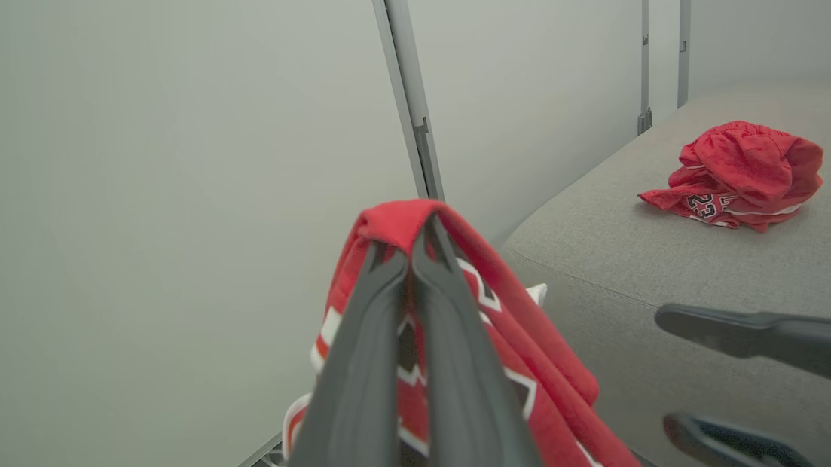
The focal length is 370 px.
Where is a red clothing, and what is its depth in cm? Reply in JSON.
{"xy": [744, 181], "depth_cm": 40.4}
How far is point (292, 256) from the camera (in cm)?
62.3
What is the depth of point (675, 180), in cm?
50.2
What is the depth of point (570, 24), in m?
1.038
